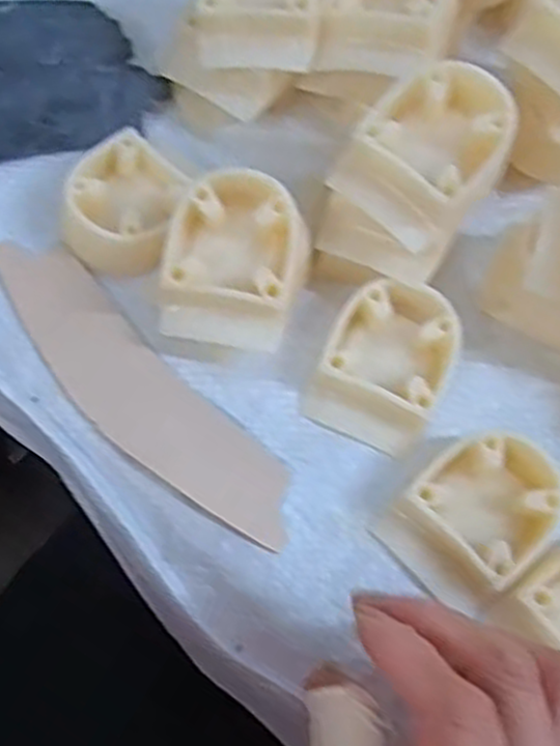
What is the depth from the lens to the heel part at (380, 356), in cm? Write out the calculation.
Edges: (425, 286), (352, 438)
Physical size across the line of sight ≈ 6.3 cm
Size in pixels = sqrt((425 - 352)^2 + (438 - 286)^2) = 169 px
Focal length ≈ 810 px
Distance from the camera = focal length * physical size / size in pixels = 810 * 6.3 / 169 = 30.2 cm
